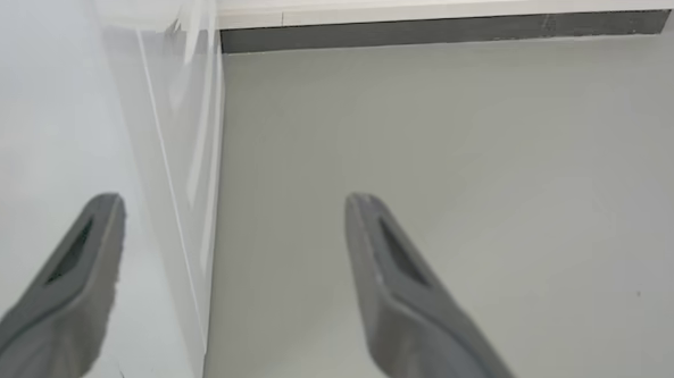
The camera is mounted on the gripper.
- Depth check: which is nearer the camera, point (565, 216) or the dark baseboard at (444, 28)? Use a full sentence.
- Measured from the camera, the closer of point (565, 216) and the dark baseboard at (444, 28) is point (565, 216).
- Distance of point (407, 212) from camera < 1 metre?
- Yep.
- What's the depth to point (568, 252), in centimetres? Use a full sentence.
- The camera is separated from point (568, 252) by 66.2 centimetres.
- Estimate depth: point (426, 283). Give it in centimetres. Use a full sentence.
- Relative to the camera, point (426, 283) sits at a depth of 9.4 centimetres.
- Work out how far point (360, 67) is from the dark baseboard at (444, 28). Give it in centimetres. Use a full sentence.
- The segment joining point (360, 67) and the dark baseboard at (444, 28) has a length of 14.4 centimetres.
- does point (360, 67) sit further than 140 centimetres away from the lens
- Nope.
